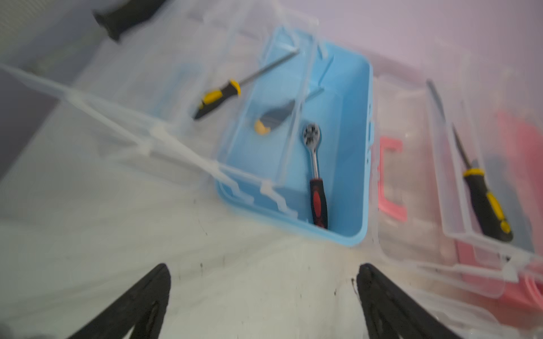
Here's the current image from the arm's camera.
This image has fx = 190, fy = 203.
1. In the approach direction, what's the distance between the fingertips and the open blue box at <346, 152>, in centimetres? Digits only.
18.9
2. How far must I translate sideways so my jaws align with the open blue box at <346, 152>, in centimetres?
right 11.2
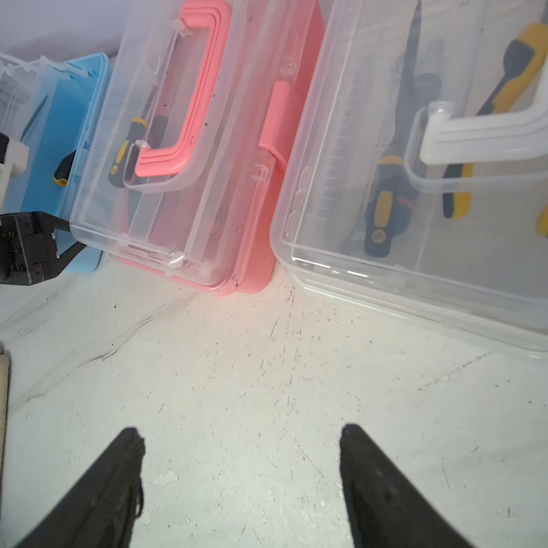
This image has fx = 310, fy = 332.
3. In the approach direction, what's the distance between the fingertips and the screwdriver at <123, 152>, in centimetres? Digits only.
20.8
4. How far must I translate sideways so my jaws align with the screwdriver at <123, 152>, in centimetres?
left 9.8
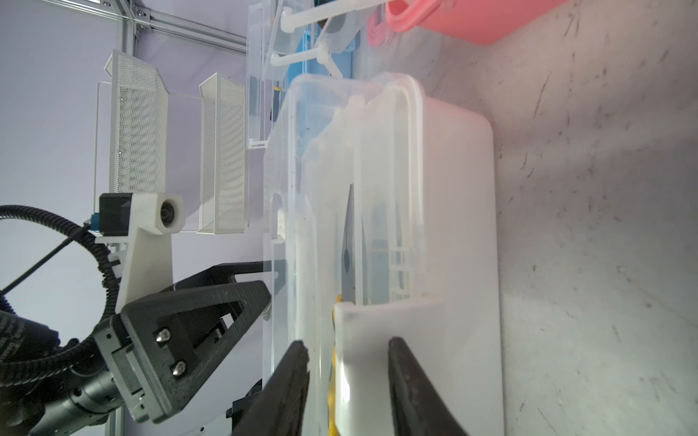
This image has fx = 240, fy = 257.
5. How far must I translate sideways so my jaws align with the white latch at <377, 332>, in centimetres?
right 1.2
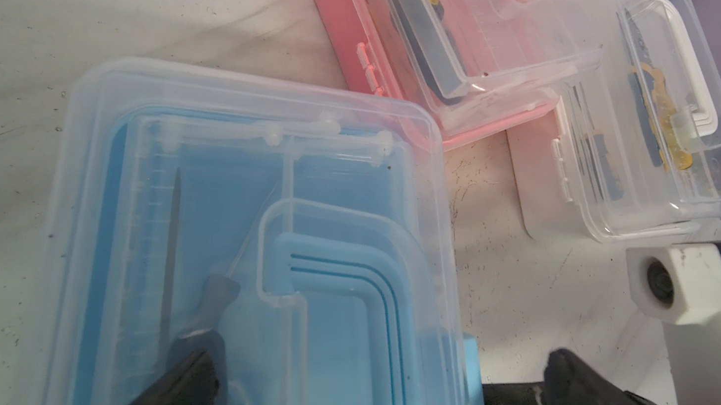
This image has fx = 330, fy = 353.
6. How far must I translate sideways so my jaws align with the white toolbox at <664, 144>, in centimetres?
right 23.7
